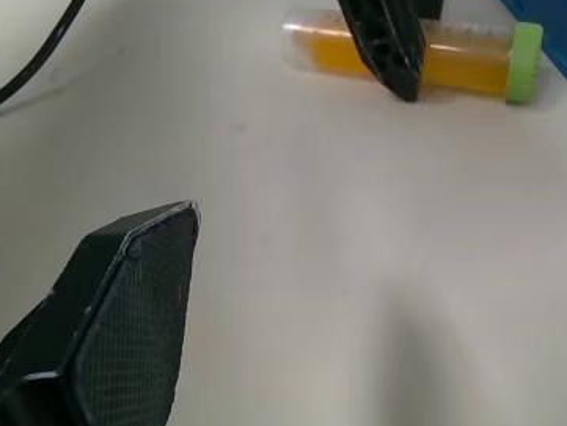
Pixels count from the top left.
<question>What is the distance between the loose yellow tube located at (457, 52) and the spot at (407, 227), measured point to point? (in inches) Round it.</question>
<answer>Around 3 inches, point to point.</answer>
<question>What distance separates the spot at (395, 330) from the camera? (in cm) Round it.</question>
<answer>About 19 centimetres.</answer>
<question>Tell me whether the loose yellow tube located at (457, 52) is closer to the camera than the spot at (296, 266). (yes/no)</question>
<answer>no</answer>
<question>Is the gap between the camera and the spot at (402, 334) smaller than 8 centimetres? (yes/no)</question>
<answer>no</answer>
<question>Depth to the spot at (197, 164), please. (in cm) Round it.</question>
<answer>Depth: 25 centimetres.</answer>
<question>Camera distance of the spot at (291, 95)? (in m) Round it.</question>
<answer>Somewhere near 0.27 metres.</answer>
